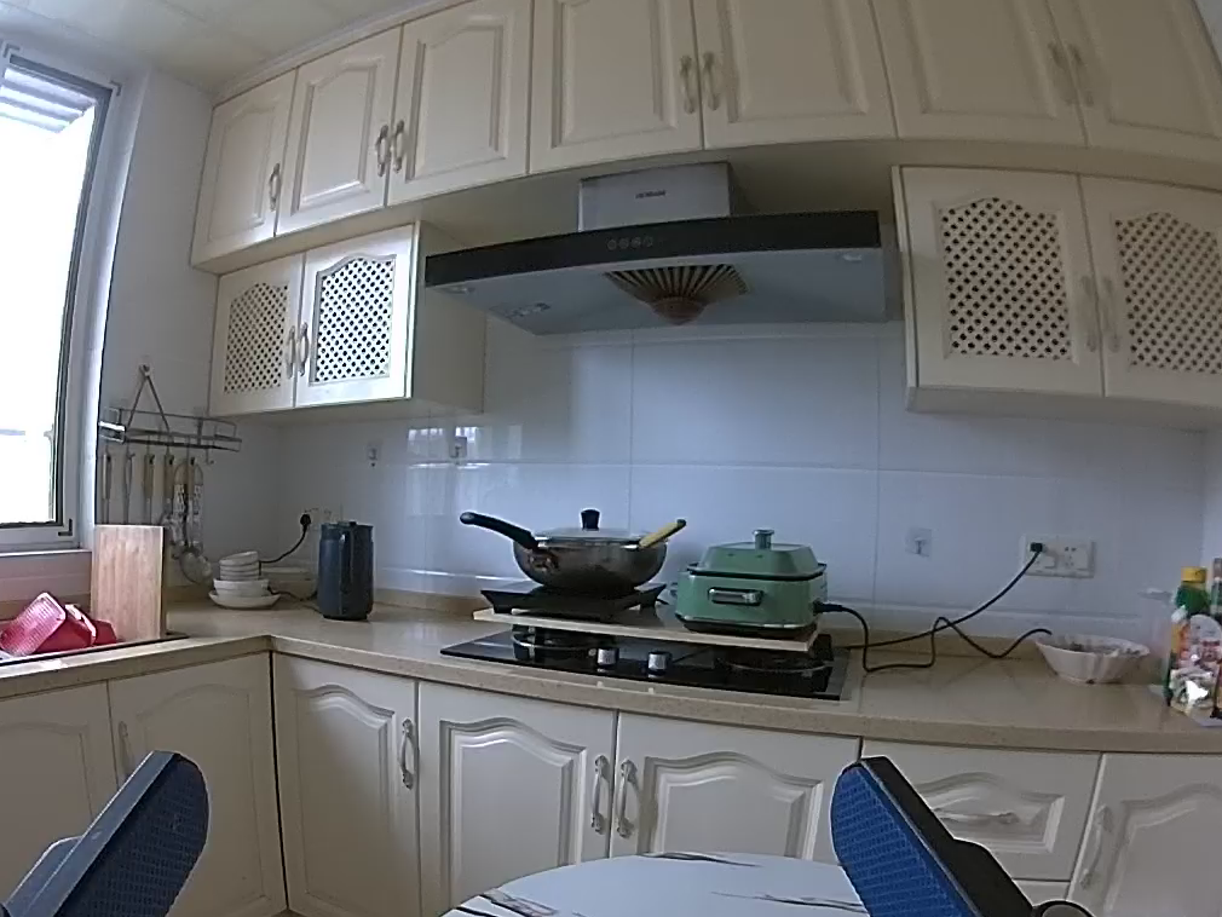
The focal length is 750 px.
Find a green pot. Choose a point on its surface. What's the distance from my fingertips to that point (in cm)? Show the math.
Where the fingertips would meet: at (521, 752), depth ≈ 12.9 cm
Green pot: at (761, 583), depth ≈ 119.6 cm
Forward = object depth - fingertip depth = 119.6 - 12.9 = 106.7 cm
Right of the fingertips ≈ 40.9 cm
Down from the fingertips ≈ 2.5 cm
Total distance = √(forward² + right² + down²) = √(106.7² + 40.9² + 2.5²) = 114.3 cm
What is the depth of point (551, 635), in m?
1.466
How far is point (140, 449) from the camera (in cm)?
186.7
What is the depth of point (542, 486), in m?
1.912
